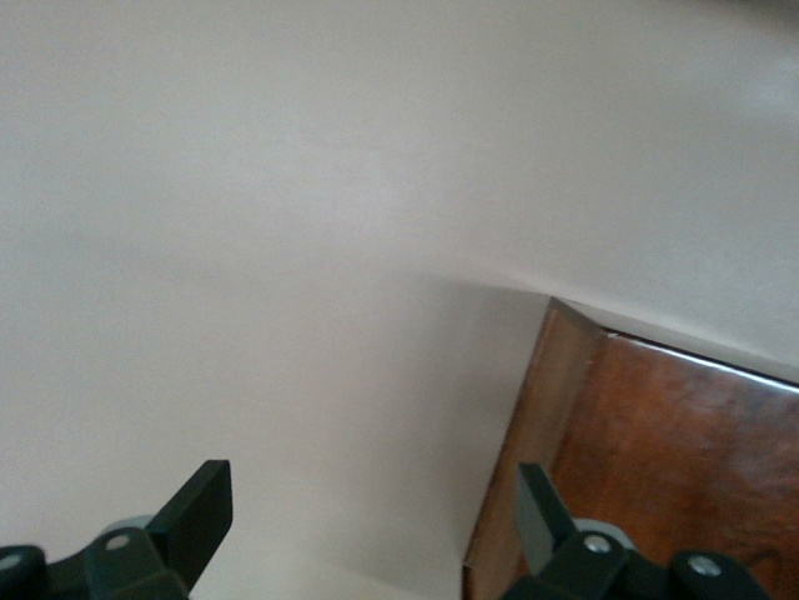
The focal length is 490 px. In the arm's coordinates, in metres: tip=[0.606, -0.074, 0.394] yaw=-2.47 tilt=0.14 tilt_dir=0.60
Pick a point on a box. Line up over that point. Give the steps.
Box: pixel (649, 464)
Where the gripper would land: (442, 331)
Error right in the picture ≈ 0.156 m
Error up in the picture ≈ -0.065 m
Picture right, in the arm's axes = (cos(yaw), sin(yaw)) = (cos(-2.47), sin(-2.47)) = (-0.783, -0.622)
Picture up, in the arm's axes = (-sin(yaw), cos(yaw)) = (0.622, -0.783)
Move = error right × picture right + error up × picture up = 0.156 × (-0.783, -0.622) + (-0.065) × (0.622, -0.783) = (-0.163, -0.046) m
Goal = tip + move = (0.606, -0.074) + (-0.163, -0.046) = (0.443, -0.120) m
Distance to move = √((-0.163)² + (-0.046)²) = 0.169 m
Lined up to begin with (within 0.02 m)? 0.169 ≥ 0.02, so no
